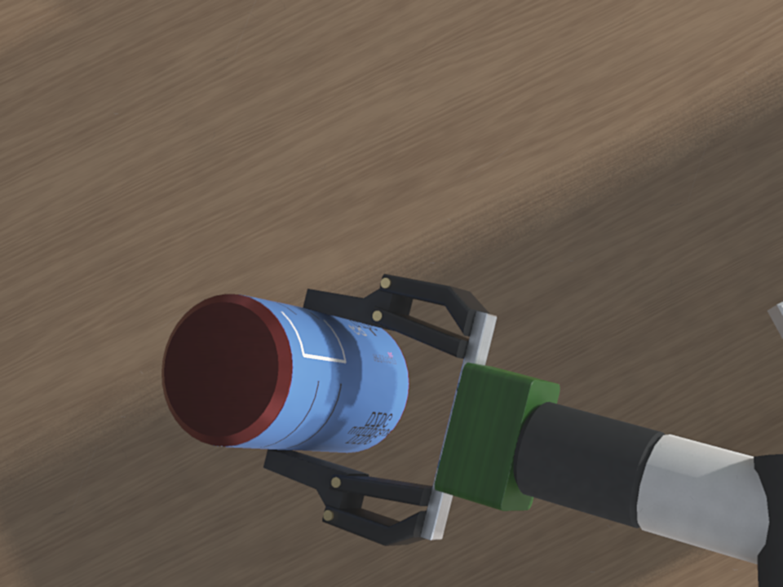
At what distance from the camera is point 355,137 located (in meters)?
1.804

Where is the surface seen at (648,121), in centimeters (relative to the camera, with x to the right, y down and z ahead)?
(28.9, -19.4, 181.0)

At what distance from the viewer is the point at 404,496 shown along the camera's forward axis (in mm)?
696

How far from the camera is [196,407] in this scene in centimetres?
69.2

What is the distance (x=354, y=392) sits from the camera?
730mm

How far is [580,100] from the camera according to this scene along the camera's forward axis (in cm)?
181.3

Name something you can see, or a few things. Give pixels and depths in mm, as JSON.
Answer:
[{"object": "can", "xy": [281, 377], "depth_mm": 676}]

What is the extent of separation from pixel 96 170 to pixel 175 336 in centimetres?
113.0

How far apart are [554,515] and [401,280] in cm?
107.3

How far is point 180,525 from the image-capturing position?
1.734m

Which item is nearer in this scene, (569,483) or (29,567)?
(569,483)

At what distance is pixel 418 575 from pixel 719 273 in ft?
1.544

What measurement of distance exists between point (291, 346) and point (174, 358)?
2.20 inches

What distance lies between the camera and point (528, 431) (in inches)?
26.29

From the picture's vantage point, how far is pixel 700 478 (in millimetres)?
634

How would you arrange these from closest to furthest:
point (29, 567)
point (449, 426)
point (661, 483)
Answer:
1. point (661, 483)
2. point (449, 426)
3. point (29, 567)

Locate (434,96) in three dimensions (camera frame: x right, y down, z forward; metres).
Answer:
(0.048, -0.222, 1.812)

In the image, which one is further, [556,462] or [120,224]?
[120,224]
